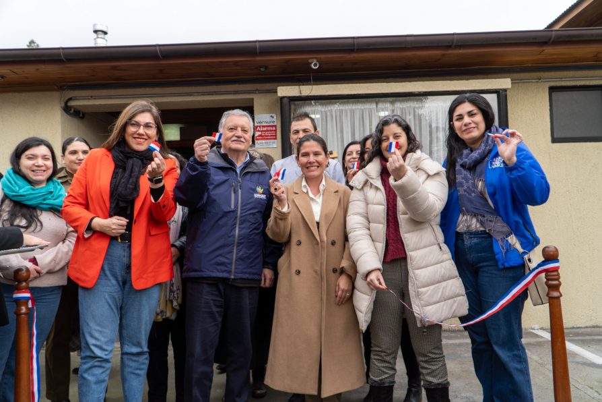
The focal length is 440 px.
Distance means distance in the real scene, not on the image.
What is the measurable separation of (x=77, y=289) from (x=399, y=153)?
9.39ft

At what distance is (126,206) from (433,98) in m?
4.19

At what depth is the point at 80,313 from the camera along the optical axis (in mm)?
2740

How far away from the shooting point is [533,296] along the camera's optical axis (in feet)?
8.60

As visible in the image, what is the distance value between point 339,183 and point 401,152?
2.66 ft

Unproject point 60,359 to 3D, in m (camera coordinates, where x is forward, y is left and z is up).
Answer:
(3.58, 1.96, -1.29)

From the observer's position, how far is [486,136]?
2.83 m

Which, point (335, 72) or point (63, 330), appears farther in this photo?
point (335, 72)

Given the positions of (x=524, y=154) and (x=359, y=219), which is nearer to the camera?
(x=524, y=154)

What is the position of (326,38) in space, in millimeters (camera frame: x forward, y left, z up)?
(4883, -280, 1798)

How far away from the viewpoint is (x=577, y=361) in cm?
438

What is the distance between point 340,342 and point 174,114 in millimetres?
5612

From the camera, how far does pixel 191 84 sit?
5.71 m

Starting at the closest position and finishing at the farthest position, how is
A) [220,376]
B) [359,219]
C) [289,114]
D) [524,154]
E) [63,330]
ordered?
[524,154] < [359,219] < [63,330] < [220,376] < [289,114]

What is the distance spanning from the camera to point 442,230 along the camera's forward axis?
303 cm

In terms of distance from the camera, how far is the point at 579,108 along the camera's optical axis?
18.7ft

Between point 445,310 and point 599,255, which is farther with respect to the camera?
point 599,255

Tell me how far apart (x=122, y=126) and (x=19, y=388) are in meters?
1.62

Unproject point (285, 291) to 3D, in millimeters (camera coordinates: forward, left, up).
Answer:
(3172, 114, -648)

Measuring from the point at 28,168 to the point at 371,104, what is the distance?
3957 mm

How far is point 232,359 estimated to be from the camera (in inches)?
120

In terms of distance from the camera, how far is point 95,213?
2.76m

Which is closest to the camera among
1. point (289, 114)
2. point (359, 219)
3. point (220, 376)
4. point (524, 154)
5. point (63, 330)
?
point (524, 154)
